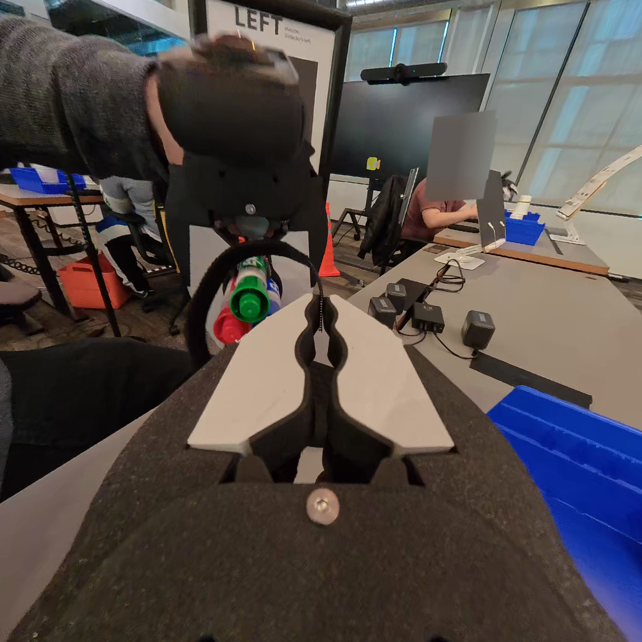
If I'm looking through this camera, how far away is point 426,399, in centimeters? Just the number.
7.5
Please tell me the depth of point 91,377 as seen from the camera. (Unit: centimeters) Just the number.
40.0
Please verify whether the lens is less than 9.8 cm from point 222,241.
no
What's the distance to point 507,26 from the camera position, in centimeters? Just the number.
329.3
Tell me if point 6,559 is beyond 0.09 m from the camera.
yes
